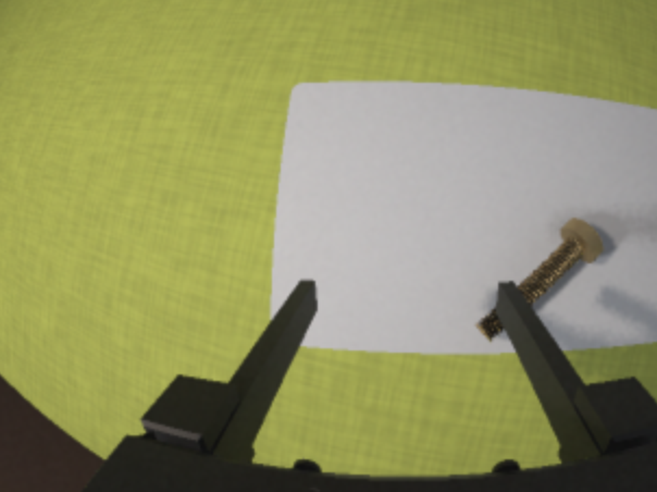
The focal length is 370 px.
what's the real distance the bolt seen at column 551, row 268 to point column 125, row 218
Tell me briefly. 400 millimetres
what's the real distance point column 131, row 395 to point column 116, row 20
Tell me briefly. 466 millimetres
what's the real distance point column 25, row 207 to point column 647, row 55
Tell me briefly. 789 millimetres
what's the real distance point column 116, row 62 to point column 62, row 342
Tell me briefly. 342 millimetres
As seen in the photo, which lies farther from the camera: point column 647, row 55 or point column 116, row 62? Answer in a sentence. That's point column 116, row 62.
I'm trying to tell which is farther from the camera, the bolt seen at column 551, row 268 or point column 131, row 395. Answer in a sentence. Point column 131, row 395 is the more distant one.
